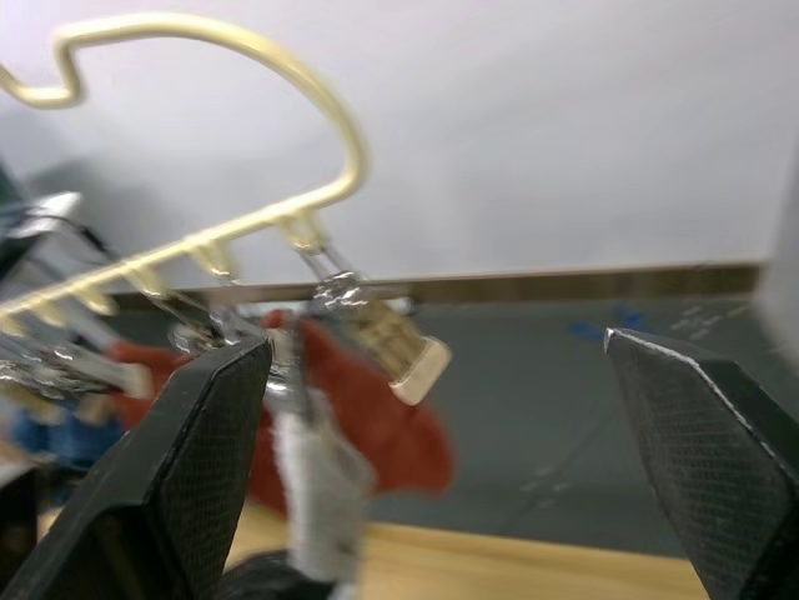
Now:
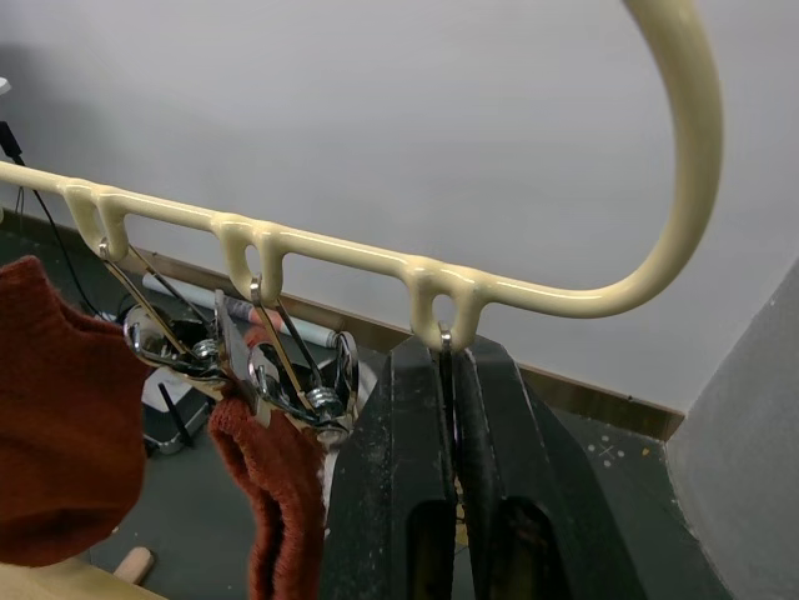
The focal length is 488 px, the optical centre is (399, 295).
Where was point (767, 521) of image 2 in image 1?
out of view
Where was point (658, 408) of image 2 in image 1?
[737, 264]
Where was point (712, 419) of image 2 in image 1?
[792, 255]
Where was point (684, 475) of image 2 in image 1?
[784, 319]
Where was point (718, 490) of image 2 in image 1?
out of view
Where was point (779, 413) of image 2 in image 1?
out of view
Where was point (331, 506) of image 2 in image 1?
on the gripper
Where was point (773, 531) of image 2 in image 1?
out of view
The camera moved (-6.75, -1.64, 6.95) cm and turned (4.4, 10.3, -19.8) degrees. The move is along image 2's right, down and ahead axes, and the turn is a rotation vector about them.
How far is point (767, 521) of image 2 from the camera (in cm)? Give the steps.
In image 1: out of view, so can't triangulate
Depth ≈ 72.7 cm
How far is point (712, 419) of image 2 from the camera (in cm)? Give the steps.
In image 1: (792, 255)
Lens distortion: too large to triangulate
Depth ≈ 88.3 cm
